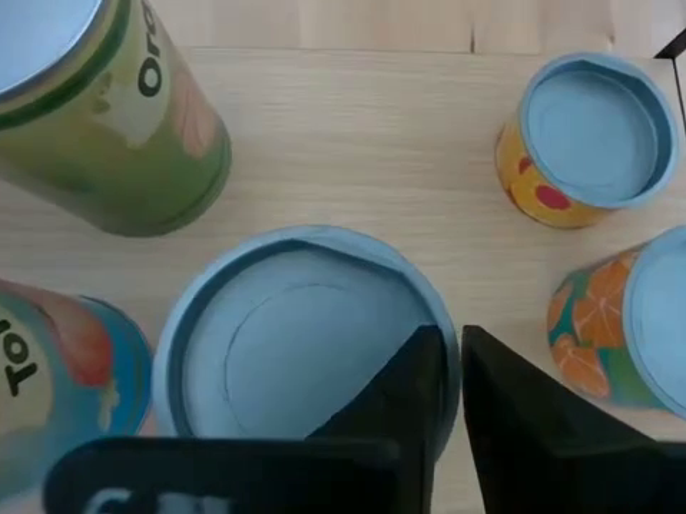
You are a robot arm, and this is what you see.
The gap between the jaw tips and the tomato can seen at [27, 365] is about 0.098 metres.
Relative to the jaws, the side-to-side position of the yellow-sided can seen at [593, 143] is 0.066 metres to the right.
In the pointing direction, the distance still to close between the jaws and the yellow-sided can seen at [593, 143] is 0.094 metres.
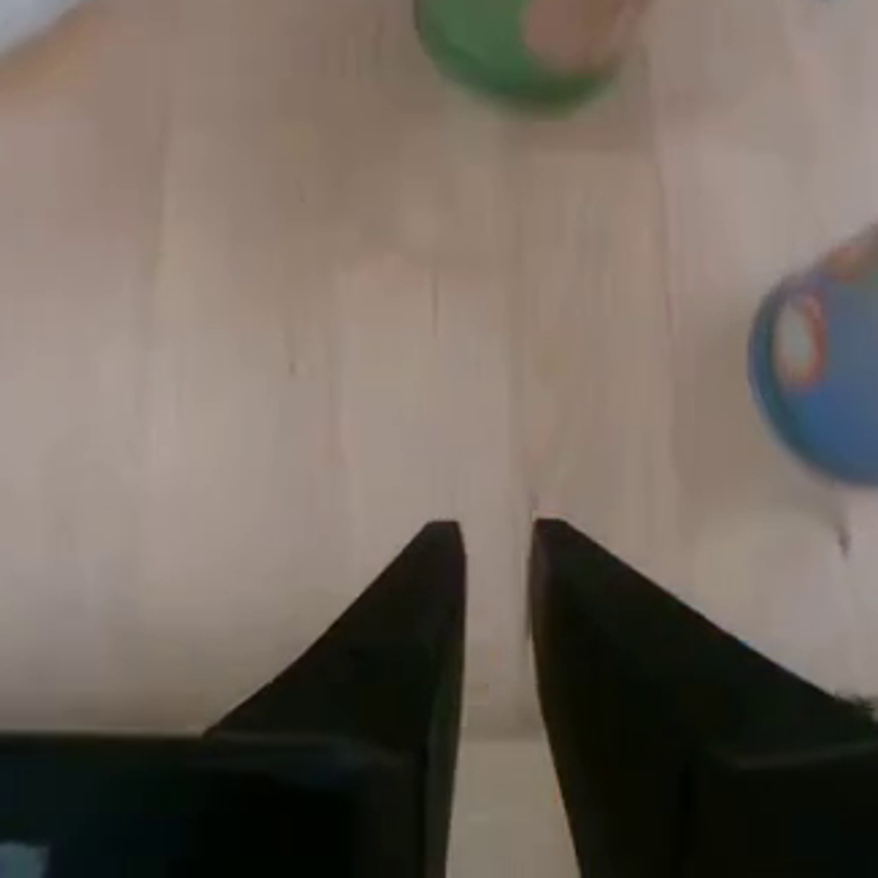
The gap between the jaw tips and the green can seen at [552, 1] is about 0.159 metres.
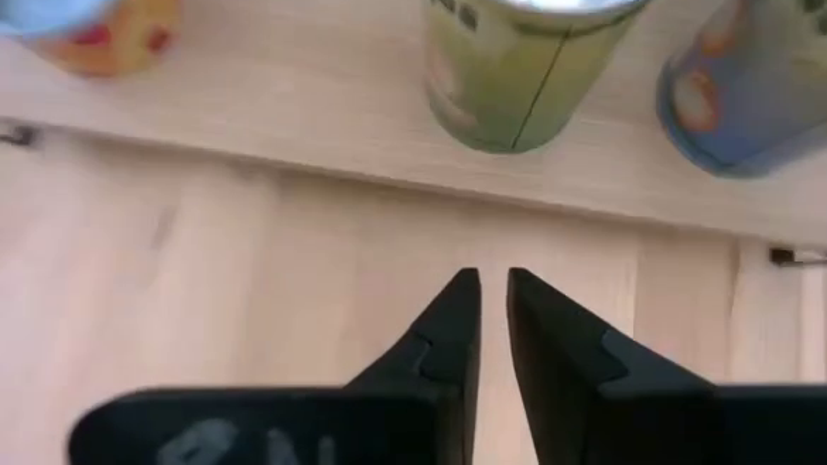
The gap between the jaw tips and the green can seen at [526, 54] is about 0.059 metres.
